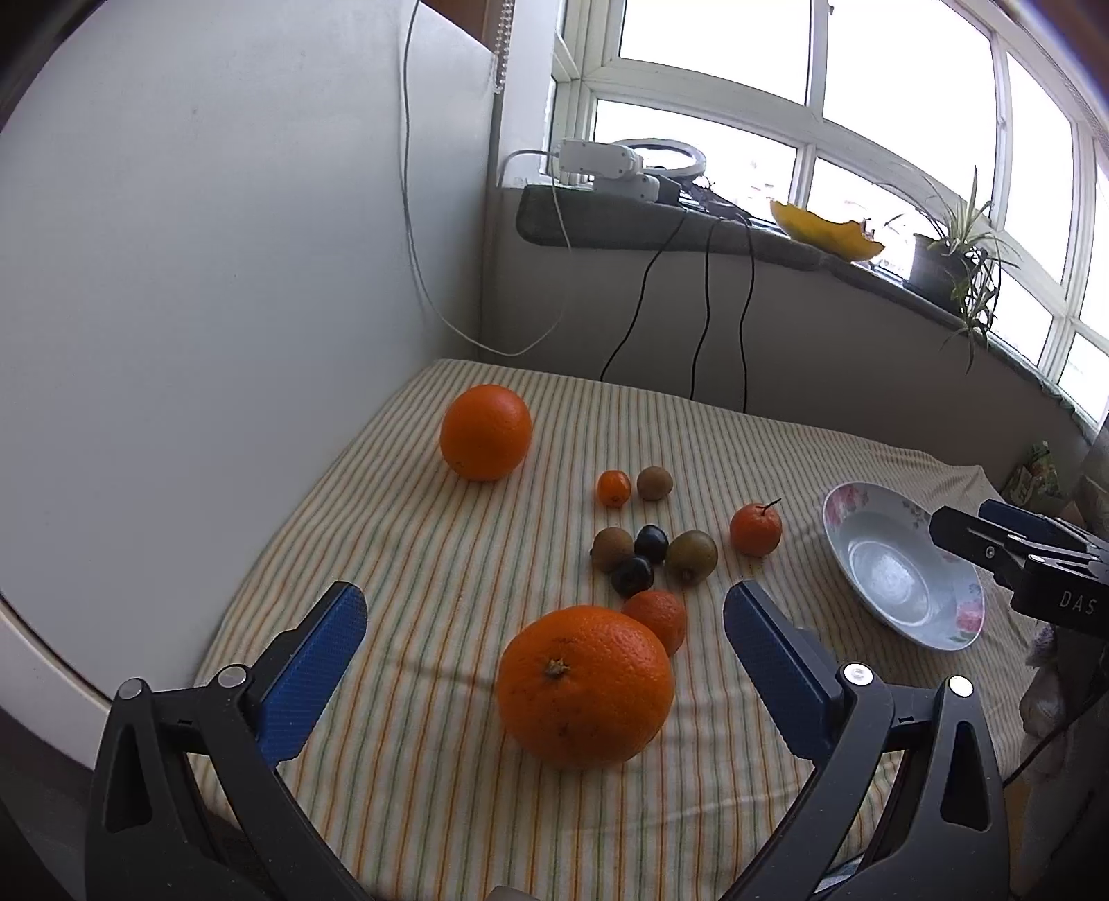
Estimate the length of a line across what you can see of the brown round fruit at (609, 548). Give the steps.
Physical size ≈ 2.7 cm
Edge pixels: (592, 561), (629, 534)
Size in pixels = √((629 - 592)² + (561 - 534)²) = 46 px
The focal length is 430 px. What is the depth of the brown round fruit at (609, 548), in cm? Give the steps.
Distance from the camera = focal length × physical size / size in pixels = 430 × 2.7 / 46 = 25.2 cm
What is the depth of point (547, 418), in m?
0.38
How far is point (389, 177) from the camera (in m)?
0.28
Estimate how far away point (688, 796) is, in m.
0.14
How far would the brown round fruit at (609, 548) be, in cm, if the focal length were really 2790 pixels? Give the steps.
Distance from the camera = focal length × physical size / size in pixels = 2790 × 2.7 / 46 = 163.8 cm
